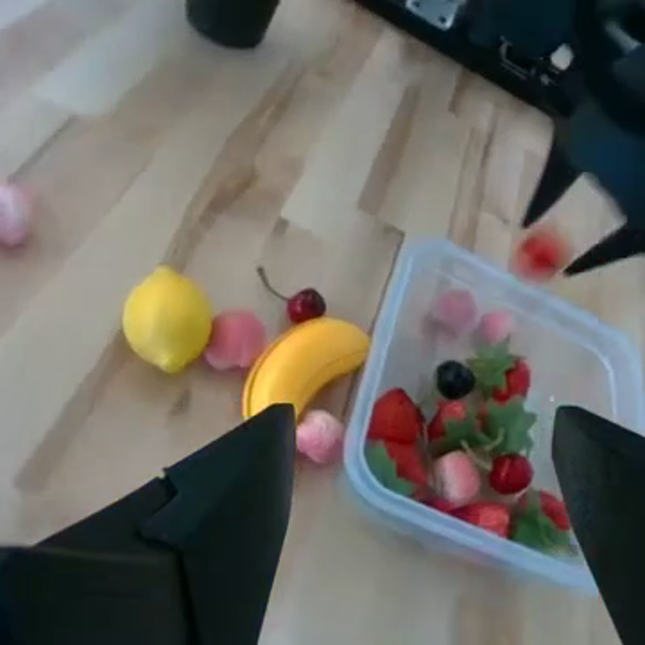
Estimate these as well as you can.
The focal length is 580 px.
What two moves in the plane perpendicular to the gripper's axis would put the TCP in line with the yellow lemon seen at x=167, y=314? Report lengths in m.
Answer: left by 0.113 m, down by 0.035 m
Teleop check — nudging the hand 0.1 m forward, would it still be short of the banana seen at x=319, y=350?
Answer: yes
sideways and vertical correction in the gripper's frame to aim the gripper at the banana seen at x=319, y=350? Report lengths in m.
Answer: left by 0.041 m, down by 0.065 m
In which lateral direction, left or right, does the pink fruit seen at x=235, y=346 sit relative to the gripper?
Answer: left
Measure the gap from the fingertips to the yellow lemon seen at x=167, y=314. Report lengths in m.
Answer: roughly 0.210 m
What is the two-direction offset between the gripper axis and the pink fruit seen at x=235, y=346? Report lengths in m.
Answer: left by 0.084 m, down by 0.059 m
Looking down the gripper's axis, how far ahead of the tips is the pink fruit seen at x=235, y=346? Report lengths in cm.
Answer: roughly 18.9 cm
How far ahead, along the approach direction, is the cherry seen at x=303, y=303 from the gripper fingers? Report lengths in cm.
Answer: roughly 23.4 cm
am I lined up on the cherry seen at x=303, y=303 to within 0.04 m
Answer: no
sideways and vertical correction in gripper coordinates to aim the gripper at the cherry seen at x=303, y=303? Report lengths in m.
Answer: left by 0.053 m, down by 0.049 m
